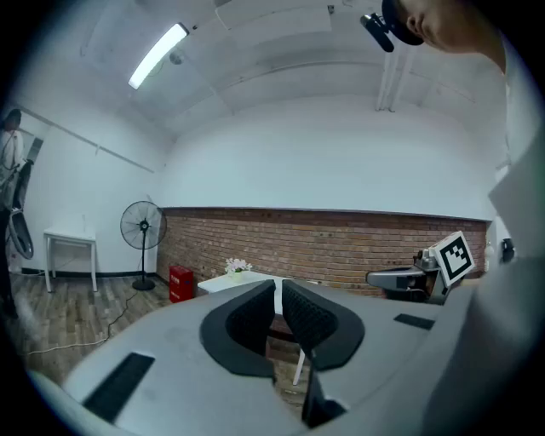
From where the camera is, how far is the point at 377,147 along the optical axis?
1042 millimetres

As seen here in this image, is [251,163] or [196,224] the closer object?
[251,163]

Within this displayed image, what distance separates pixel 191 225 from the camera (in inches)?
71.12

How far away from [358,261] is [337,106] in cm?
188.0

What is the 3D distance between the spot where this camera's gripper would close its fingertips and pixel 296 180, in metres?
1.24

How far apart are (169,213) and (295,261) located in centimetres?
244.9

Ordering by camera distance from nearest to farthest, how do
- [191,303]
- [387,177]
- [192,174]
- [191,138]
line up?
[191,303] < [387,177] < [192,174] < [191,138]

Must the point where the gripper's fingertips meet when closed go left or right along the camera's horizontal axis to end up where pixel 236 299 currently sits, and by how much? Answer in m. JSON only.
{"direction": "left", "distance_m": 0.033}

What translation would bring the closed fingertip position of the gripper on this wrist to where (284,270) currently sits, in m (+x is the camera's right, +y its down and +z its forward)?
(0.084, 0.485, 1.148)

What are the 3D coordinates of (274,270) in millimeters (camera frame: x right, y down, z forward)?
(-12, 551, 1290)

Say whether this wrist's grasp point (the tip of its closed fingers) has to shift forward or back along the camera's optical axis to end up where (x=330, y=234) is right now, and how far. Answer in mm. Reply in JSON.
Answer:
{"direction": "forward", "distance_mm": 1081}

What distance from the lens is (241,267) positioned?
0.95 metres

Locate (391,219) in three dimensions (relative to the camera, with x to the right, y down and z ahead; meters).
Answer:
(1.135, 0.016, 1.021)

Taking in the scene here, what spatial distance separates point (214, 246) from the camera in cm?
158.7

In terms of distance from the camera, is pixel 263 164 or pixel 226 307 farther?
pixel 263 164

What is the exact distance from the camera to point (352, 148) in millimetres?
1130

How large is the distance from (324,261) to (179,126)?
361.4 centimetres

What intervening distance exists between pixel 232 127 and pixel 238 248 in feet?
6.05

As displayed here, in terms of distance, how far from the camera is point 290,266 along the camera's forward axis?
4.103 ft

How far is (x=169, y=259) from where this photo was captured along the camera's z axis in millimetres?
1875

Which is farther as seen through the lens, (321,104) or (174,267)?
(174,267)

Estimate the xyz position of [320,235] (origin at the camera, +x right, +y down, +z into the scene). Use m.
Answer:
(0.439, 0.175, 1.221)

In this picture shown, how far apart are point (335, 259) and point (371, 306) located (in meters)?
1.24

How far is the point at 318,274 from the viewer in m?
1.15

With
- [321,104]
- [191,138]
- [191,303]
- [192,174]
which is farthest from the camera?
[191,138]

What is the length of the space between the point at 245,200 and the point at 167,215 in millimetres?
1942

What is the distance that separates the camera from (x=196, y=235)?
5.688ft
